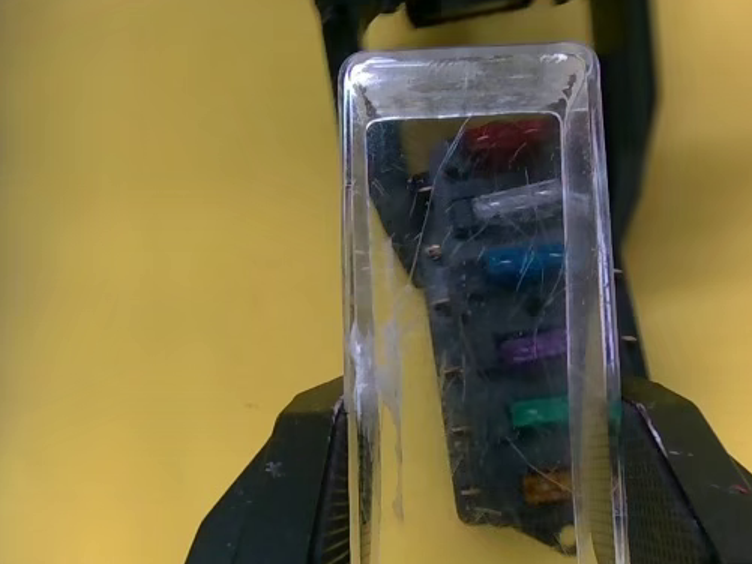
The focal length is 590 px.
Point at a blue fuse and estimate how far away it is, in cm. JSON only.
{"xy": [523, 264], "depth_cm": 10.2}
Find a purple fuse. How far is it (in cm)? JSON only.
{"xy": [539, 347], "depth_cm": 10.1}
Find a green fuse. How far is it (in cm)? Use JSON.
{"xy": [539, 411], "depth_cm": 10.1}
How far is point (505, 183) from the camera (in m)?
0.103
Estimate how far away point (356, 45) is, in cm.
14.6
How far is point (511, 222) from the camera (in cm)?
10.3
